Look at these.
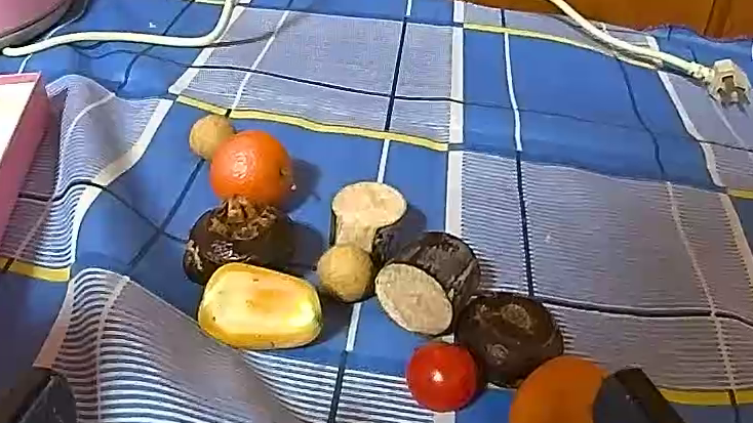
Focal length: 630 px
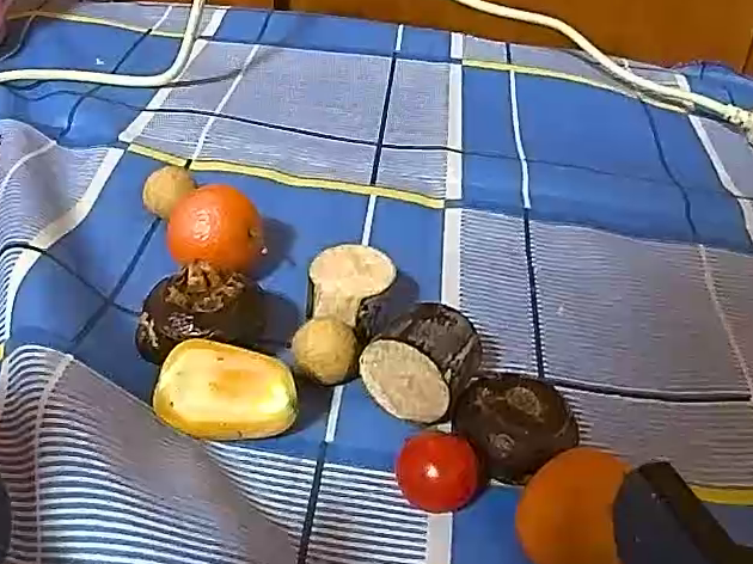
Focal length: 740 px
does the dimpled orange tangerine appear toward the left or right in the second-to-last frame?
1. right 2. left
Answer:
2. left
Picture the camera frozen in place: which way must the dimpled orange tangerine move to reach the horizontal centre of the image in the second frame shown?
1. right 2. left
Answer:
1. right
